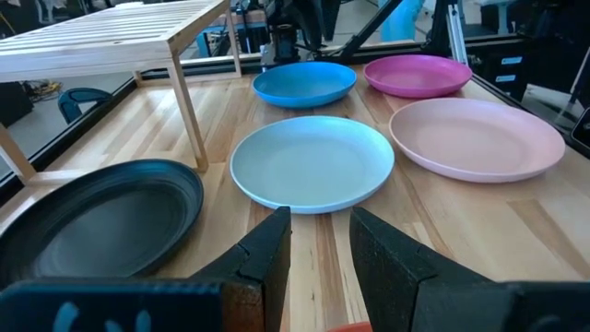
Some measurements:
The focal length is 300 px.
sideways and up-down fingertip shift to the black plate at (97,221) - Left 9in, down 4in
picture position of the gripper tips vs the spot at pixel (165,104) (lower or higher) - Lower
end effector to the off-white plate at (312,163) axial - 11in
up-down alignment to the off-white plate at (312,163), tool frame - Down 3in
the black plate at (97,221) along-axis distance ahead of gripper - 7in
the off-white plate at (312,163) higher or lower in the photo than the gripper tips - Higher
